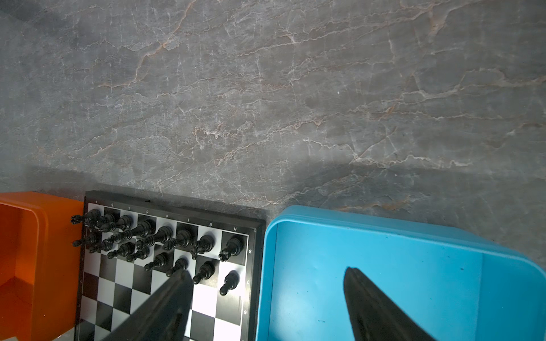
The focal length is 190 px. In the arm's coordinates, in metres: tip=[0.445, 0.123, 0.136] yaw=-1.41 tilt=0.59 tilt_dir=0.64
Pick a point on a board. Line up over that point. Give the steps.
Board: at (116, 284)
Where the gripper would land: (297, 224)
Error right in the picture ≈ -0.247 m
Error up in the picture ≈ -0.089 m
Picture right, in the arm's axes = (cos(yaw), sin(yaw)) = (cos(-1.41), sin(-1.41)) = (0.160, -0.987)
Picture up, in the arm's axes = (-sin(yaw), cos(yaw)) = (0.987, 0.160)
Move = error right · picture right + error up · picture up = -0.247 · (0.160, -0.987) + (-0.089) · (0.987, 0.160) = (-0.127, 0.230) m
New position = tip + move = (0.445, 0.123) + (-0.127, 0.230) = (0.318, 0.353) m
Distance to move = √((-0.127)² + 0.230²) = 0.263 m
Already lined up (within 0.02 m)? 0.263 ≥ 0.02, so no
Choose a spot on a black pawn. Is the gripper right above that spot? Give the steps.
Black pawn: at (232, 278)
Where the gripper would land: (297, 224)
Error right in the picture ≈ -0.070 m
Error up in the picture ≈ -0.056 m
Picture right, in the arm's axes = (cos(yaw), sin(yaw)) = (cos(-1.41), sin(-1.41)) = (0.160, -0.987)
Picture up, in the arm's axes = (-sin(yaw), cos(yaw)) = (0.987, 0.160)
Move = error right · picture right + error up · picture up = -0.070 · (0.160, -0.987) + (-0.056) · (0.987, 0.160) = (-0.066, 0.060) m
New position = tip + move = (0.445, 0.123) + (-0.066, 0.060) = (0.379, 0.183) m
Distance to move = √((-0.066)² + 0.060²) = 0.089 m
Lined up (within 0.02 m)? 0.089 ≥ 0.02, so no
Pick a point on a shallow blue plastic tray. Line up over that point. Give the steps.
Shallow blue plastic tray: at (469, 288)
Where the gripper would land: (297, 224)
Error right in the picture ≈ 0.149 m
Error up in the picture ≈ -0.044 m
Picture right, in the arm's axes = (cos(yaw), sin(yaw)) = (cos(-1.41), sin(-1.41)) = (0.160, -0.987)
Picture up, in the arm's axes = (-sin(yaw), cos(yaw)) = (0.987, 0.160)
Move = error right · picture right + error up · picture up = 0.149 · (0.160, -0.987) + (-0.044) · (0.987, 0.160) = (-0.020, -0.154) m
New position = tip + move = (0.445, 0.123) + (-0.020, -0.154) = (0.425, -0.031) m
Distance to move = √((-0.020)² + (-0.154)²) = 0.155 m
Already lined up (within 0.02 m)? 0.155 ≥ 0.02, so no
